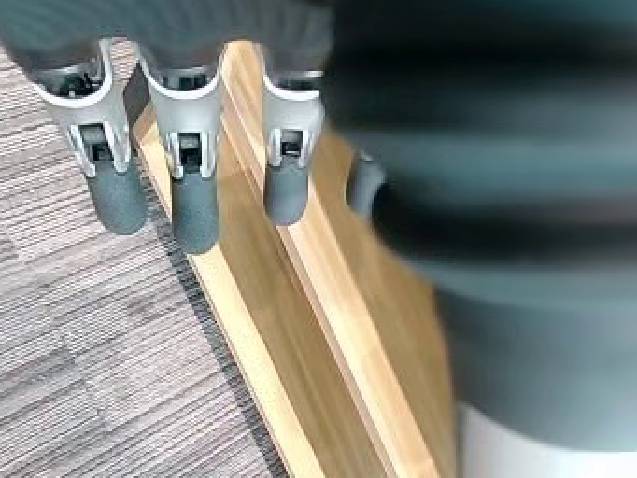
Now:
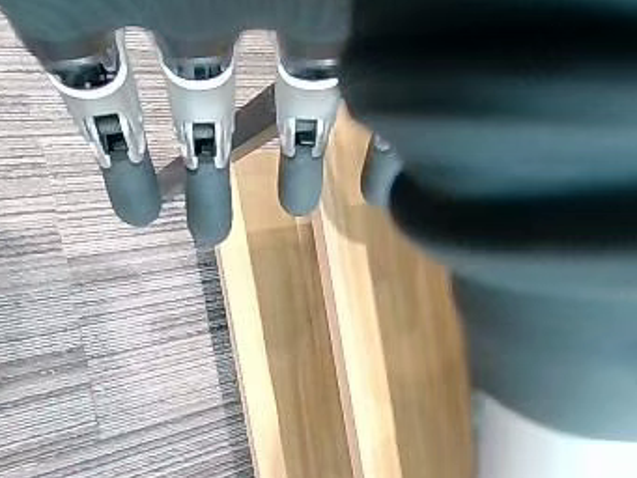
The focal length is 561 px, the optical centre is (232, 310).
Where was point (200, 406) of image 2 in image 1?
[198, 375]
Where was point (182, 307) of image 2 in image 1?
[154, 283]
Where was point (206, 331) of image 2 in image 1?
[185, 302]
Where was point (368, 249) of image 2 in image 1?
hidden
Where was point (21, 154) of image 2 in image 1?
out of view
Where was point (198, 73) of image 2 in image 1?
on the gripper
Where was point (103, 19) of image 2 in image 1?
on the gripper
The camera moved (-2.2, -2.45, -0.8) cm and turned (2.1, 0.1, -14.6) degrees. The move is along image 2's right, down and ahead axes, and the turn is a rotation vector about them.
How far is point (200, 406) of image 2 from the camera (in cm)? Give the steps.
In image 1: (198, 375)
Lens distortion: small
Corrected for the turn = (198, 375) rotated by (-2.1, -0.1, 14.6) degrees = (179, 385)
Shift in x = 179 - 200 = -21 px
Pixels from centre = 179 - 232 = -53 px
Depth = (focal length · move right - pixels from centre · move ahead) / shift = (561 · (-2.2) - (-53) · (-0.8)) / (-21) = (-1234.2 - 42.4) / (-21) = -1276.6 / (-21) = 60.8 cm
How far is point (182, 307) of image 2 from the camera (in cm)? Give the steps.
In image 1: (154, 283)
Lens distortion: small
Corrected for the turn = (154, 283) rotated by (-2.1, -0.1, 14.6) degrees = (160, 284)
Shift in y = 284 - 307 = -23 px
Pixels from centre = 284 - 310 = -26 px
Depth = (focal length · move down - pixels from centre · move ahead) / shift = (561 · (-2.45) - (-26) · (-0.8)) / (-23) = (-1374.45 - 20.8) / (-23) = -1395.25 / (-23) = 60.7 cm
